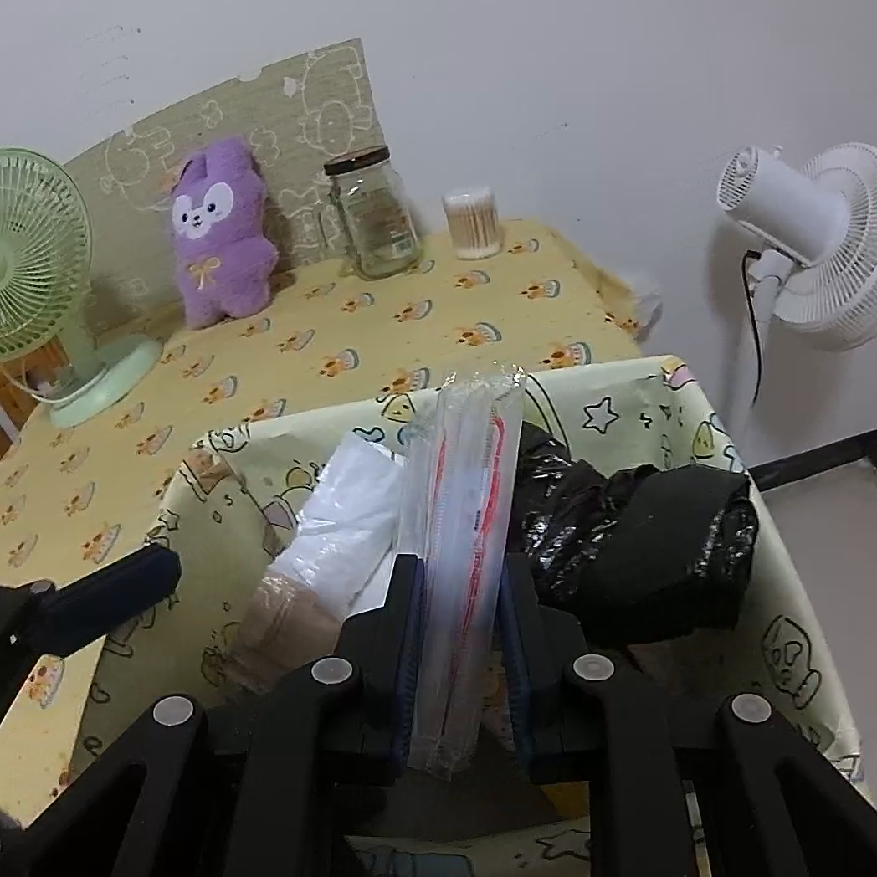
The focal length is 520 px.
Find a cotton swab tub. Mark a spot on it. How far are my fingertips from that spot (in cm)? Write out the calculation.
Where the fingertips would meet: pixel (461, 583), depth ≈ 12.9 cm
Cotton swab tub: pixel (475, 221), depth ≈ 51.4 cm
Ahead = object depth − fingertip depth = 51.4 − 12.9 = 38.5 cm
Right of the fingertips ≈ 1.8 cm
Down from the fingertips ≈ -26.9 cm
Total distance = √(ahead² + right² + down²) = √(38.5² + 1.8² + (-26.9)²) = 47.0 cm
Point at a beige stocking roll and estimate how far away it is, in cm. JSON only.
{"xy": [279, 631], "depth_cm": 14.2}
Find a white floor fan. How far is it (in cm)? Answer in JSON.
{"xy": [839, 242], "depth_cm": 45.4}
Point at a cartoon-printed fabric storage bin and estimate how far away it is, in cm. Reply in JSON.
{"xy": [680, 401], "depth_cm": 16.5}
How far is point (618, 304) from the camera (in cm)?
69.6
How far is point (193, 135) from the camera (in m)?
0.509
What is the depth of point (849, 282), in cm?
43.8
